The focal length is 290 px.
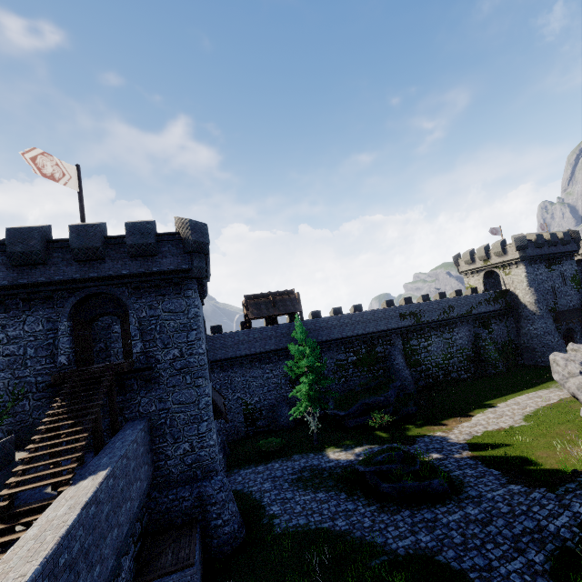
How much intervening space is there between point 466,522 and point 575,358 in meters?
11.6

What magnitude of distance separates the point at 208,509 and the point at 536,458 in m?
18.9

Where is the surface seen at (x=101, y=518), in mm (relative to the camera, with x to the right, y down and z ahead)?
(-5335, 6409, 8188)

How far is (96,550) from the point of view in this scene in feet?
25.3

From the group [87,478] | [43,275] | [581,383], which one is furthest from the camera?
[581,383]

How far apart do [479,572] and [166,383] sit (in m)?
15.5

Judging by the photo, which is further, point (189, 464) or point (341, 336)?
point (341, 336)

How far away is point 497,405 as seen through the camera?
26.5 m

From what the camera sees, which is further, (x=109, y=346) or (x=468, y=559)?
(x=109, y=346)

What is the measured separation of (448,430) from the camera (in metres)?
23.0

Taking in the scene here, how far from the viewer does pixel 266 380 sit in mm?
30812

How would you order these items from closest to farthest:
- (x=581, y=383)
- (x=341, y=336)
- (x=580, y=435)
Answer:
1. (x=581, y=383)
2. (x=580, y=435)
3. (x=341, y=336)

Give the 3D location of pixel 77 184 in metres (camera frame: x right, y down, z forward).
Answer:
(-11.77, -5.90, 16.06)

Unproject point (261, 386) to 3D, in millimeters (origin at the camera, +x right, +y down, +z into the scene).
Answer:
(-3107, 9991, 30594)

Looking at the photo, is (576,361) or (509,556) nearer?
(509,556)

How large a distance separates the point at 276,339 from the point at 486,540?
22003mm

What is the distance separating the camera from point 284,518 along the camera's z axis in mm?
15492

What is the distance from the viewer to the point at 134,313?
15.5 m

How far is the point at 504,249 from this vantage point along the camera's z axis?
40.3 metres

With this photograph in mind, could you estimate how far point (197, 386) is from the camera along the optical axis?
52.3 ft

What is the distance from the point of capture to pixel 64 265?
1463 cm

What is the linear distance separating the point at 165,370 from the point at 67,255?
7680mm

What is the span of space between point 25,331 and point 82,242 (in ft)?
16.8
